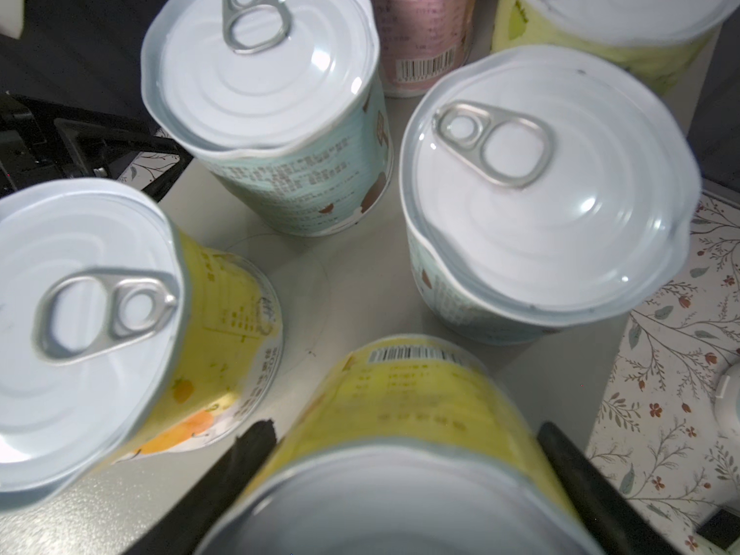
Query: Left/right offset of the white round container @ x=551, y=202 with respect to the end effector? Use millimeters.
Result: Around 39mm right.
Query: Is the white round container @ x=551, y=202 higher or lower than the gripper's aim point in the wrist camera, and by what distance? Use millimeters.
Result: Should be 61mm up.
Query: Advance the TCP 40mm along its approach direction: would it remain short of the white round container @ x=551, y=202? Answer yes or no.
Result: No
